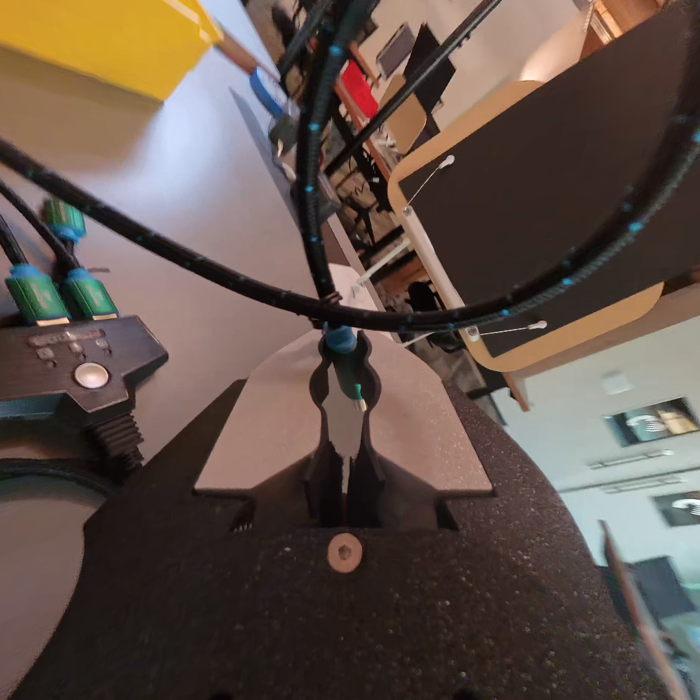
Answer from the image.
Depth to point <273, 236>, please. Report lengths in centimetres.
Answer:
41.8cm
Can you tell how far point <18, 146> is from the camera (centimetres)?
Answer:
20.8cm
Which has the larger depth value, point <86, 458> or point <227, 150>?
Answer:
point <227, 150>
Quick one: depth of point <697, 489> (centimetres)?
Answer:
348.6cm
For this image, is the camera closer to point <276, 23> or not, when compared with point <695, 378>? Answer yes or no.
Answer:
yes
How far apart are point <697, 489> and point <86, 458> in real space, point to point (centimetres)?
Answer:
564.7cm
